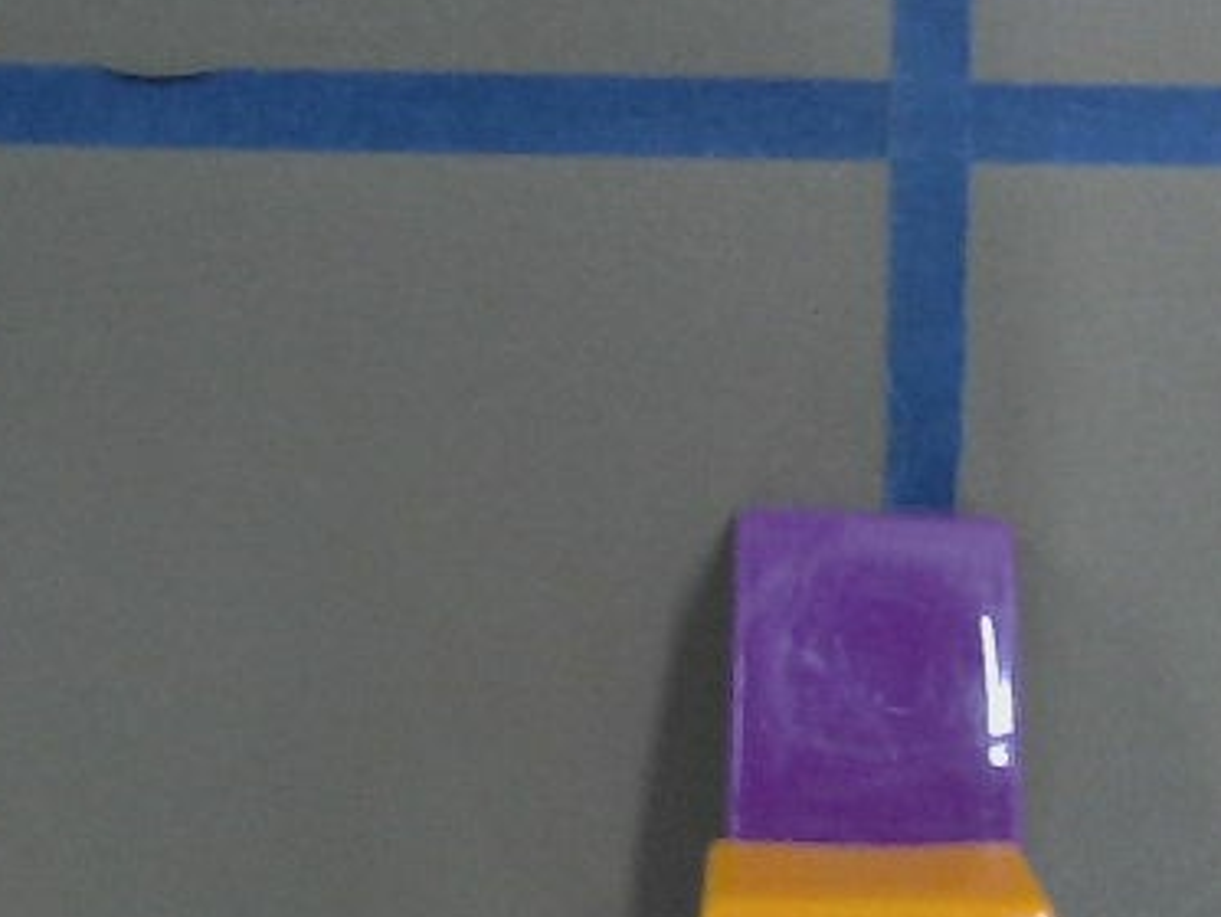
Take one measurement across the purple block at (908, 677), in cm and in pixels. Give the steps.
Real size ≈ 3.1 cm
Opposite edges: (734, 677), (1013, 677)
Size in pixels = 1013 - 734 = 279 px
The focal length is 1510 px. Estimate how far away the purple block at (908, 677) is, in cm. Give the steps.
Depth = focal length × real size / size in pixels = 1510 × 3.1 / 279 = 16.8 cm
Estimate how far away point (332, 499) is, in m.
0.19
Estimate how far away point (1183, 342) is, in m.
0.19
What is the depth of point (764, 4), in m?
0.19
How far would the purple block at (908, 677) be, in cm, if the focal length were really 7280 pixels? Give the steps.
Depth = focal length × real size / size in pixels = 7280 × 3.1 / 279 = 80.9 cm
